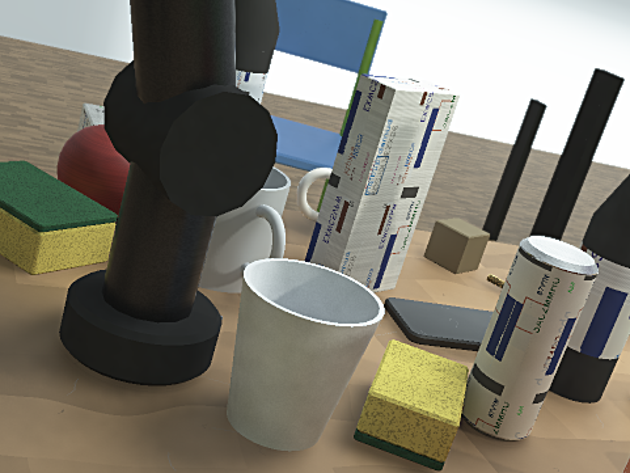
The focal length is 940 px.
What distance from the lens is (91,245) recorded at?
699mm

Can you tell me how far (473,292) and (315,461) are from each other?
0.39 m

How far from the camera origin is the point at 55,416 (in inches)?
20.32

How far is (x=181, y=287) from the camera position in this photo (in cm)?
57.4

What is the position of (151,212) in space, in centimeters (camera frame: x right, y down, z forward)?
(-9.6, -1.4, 55.2)

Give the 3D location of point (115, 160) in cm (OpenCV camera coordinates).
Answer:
(-16.1, -6.1, 76.3)

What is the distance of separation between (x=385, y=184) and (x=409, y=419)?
245mm

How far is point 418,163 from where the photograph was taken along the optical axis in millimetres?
781

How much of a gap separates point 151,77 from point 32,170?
262mm

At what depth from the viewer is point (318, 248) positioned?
0.78 metres

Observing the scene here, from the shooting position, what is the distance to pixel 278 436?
1.777 ft

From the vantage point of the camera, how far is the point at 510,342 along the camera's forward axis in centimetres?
61.0

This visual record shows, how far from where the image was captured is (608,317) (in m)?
0.70

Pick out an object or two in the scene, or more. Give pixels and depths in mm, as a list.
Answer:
- bottle [625, 257]: 688 mm
- can [527, 337]: 604 mm
- sponge [28, 215]: 661 mm

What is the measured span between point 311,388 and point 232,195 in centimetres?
12.1
